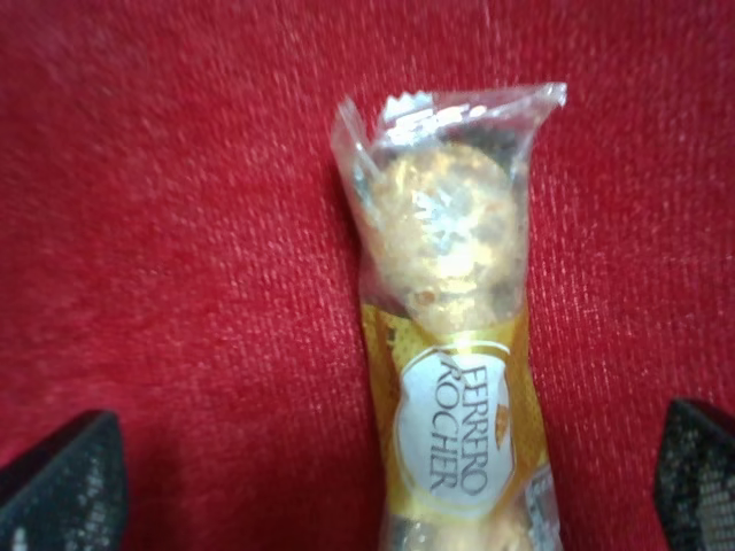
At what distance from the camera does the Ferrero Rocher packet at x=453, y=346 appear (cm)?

Roughly 13.3 cm.

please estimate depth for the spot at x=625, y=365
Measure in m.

Roughly 0.174 m.

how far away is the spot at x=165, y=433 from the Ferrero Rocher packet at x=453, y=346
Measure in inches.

Roughly 3.3 in.

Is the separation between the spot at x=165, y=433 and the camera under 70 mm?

No.

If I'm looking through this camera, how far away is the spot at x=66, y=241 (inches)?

Roughly 6.6 in.

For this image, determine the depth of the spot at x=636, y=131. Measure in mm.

Roughly 164 mm.

